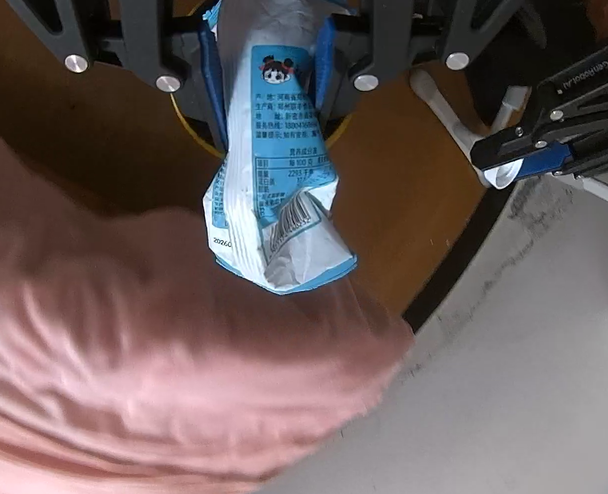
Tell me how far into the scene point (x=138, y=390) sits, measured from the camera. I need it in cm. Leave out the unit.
23.9

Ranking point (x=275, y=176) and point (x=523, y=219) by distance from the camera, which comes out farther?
point (x=523, y=219)

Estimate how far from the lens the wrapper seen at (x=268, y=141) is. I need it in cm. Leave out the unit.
8.6

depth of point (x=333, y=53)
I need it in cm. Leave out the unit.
6.5

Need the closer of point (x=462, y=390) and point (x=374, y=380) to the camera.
point (x=374, y=380)

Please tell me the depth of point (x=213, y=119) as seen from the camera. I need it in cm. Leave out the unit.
8.7

